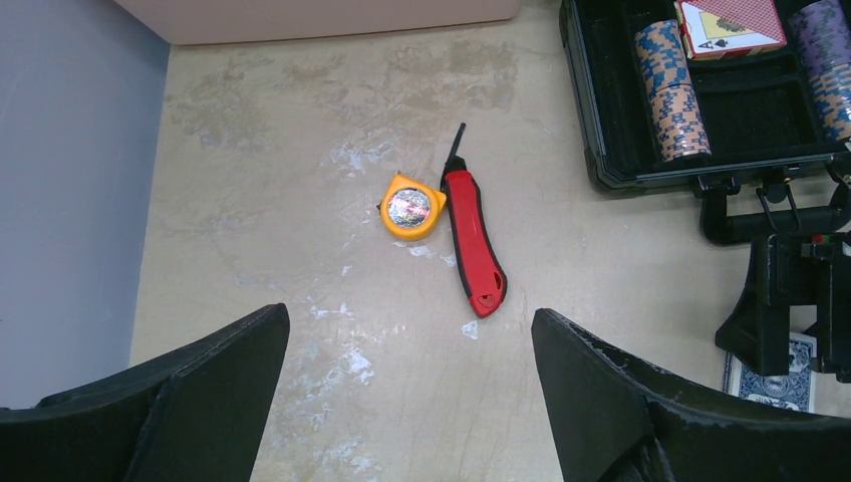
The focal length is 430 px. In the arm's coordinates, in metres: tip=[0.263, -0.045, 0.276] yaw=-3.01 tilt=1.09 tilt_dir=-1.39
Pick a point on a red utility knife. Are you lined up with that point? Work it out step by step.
Red utility knife: at (483, 276)
Spot straight below the gripper: (445, 339)
Offset right in the picture ≈ 0.037 m
Offset up in the picture ≈ 0.056 m
Picture right, in the arm's axes = (cos(yaw), sin(yaw)) = (cos(-3.01), sin(-3.01)) = (-0.991, -0.131)
Picture up, in the arm's axes = (-sin(yaw), cos(yaw)) = (0.131, -0.991)
Move = offset right × picture right + offset up × picture up = 0.037 × (-0.991, -0.131) + 0.056 × (0.131, -0.991) = (-0.029, -0.060) m
Target = tip + move = (0.263, -0.045) + (-0.029, -0.060) = (0.234, -0.105) m
Distance to move = √((-0.029)² + (-0.060)²) = 0.067 m
Lined up (within 0.02 m)? 0.067 ≥ 0.02, so no
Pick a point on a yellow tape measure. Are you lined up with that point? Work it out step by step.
Yellow tape measure: at (411, 205)
Spot straight below the gripper: (445, 339)
Offset right in the picture ≈ -0.030 m
Offset up in the picture ≈ 0.125 m
Picture right, in the arm's axes = (cos(yaw), sin(yaw)) = (cos(-3.01), sin(-3.01)) = (-0.991, -0.131)
Picture up, in the arm's axes = (-sin(yaw), cos(yaw)) = (0.131, -0.991)
Move = offset right × picture right + offset up × picture up = -0.030 × (-0.991, -0.131) + 0.125 × (0.131, -0.991) = (0.046, -0.120) m
Target = tip + move = (0.263, -0.045) + (0.046, -0.120) = (0.309, -0.165) m
Distance to move = √(0.046² + (-0.120)²) = 0.129 m
Lined up (within 0.02 m)? 0.129 ≥ 0.02, so no
